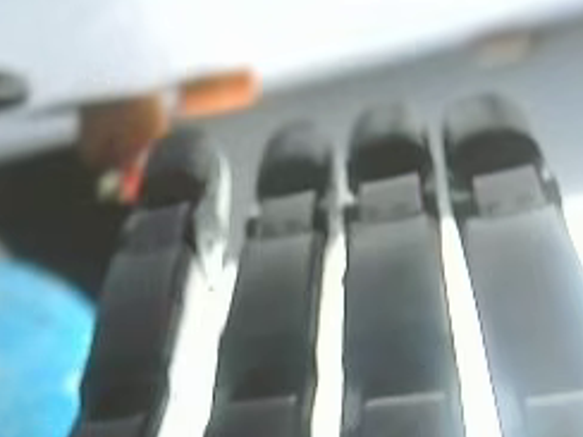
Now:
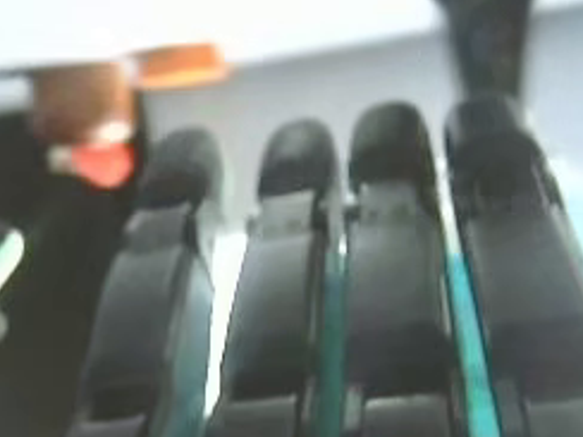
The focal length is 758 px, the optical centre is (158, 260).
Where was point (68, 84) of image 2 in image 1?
[113, 117]
